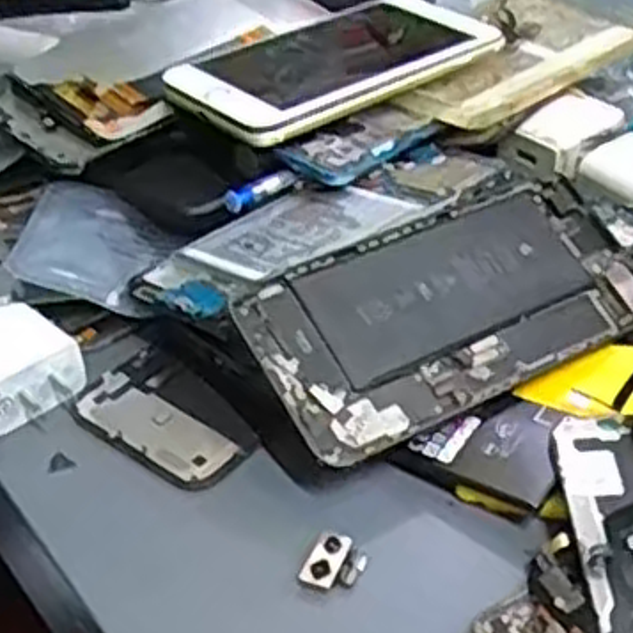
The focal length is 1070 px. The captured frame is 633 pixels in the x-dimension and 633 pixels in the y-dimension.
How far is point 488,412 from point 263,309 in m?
0.086

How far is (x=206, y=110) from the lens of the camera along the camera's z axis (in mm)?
468

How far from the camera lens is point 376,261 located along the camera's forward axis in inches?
15.52

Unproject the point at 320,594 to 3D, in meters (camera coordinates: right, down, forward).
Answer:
(0.001, 0.087, 0.333)

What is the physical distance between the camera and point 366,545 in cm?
34.7

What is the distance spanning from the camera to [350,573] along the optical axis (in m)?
0.338

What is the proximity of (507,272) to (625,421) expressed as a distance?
0.075 meters

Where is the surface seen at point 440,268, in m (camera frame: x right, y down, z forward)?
(0.046, -0.018, 0.398)

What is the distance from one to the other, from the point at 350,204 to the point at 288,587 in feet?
0.564

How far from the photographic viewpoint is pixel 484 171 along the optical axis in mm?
456

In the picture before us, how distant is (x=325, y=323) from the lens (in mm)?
378

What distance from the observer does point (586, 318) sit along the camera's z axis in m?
0.398

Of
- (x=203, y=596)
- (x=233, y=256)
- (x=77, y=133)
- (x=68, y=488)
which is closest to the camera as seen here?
(x=203, y=596)

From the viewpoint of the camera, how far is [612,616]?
30.6 cm

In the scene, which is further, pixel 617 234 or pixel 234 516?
pixel 617 234

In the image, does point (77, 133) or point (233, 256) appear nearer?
point (233, 256)

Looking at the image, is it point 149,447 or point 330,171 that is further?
point 330,171

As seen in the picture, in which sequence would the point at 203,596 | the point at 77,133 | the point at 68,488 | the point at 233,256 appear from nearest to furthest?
the point at 203,596, the point at 68,488, the point at 233,256, the point at 77,133

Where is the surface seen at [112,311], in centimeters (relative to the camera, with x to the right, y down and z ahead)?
(-8.0, -0.2, 43.2)

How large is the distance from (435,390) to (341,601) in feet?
0.270

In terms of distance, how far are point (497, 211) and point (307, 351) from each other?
0.103m

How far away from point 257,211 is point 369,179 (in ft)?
0.169

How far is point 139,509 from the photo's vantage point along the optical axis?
1.184 ft
